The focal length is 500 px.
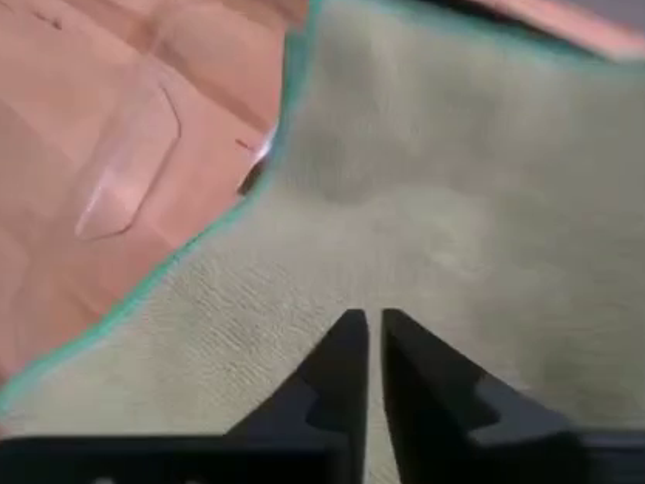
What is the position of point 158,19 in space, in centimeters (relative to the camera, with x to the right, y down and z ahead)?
(-11.3, -15.4, 34.6)

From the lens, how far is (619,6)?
24.7cm

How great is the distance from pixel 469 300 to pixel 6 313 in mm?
312

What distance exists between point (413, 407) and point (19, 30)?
44.4 centimetres

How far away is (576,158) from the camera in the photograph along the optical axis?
19.6 centimetres

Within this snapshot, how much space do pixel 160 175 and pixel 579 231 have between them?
0.803 feet

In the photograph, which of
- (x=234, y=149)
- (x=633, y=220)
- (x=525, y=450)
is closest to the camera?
(x=525, y=450)

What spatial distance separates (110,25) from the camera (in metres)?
0.360

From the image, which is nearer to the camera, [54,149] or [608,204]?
[608,204]

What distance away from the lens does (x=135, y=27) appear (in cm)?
35.2

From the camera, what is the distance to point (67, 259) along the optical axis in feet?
1.102

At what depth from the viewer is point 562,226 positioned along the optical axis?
197mm

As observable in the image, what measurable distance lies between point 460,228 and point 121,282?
218 mm

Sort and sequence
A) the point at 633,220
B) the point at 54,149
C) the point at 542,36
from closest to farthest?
the point at 633,220
the point at 542,36
the point at 54,149

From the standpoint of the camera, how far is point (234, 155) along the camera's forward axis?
0.307m

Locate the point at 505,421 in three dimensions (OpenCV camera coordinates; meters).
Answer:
(0.022, 0.022, 0.060)

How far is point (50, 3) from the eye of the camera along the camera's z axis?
385 mm

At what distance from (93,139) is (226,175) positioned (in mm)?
111

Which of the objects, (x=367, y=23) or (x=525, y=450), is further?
(x=367, y=23)

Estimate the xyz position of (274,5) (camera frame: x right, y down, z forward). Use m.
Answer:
(-0.030, -0.150, 0.316)

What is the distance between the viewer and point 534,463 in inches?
1.62

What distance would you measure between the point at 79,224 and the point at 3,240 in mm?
67

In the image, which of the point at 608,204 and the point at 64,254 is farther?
the point at 64,254
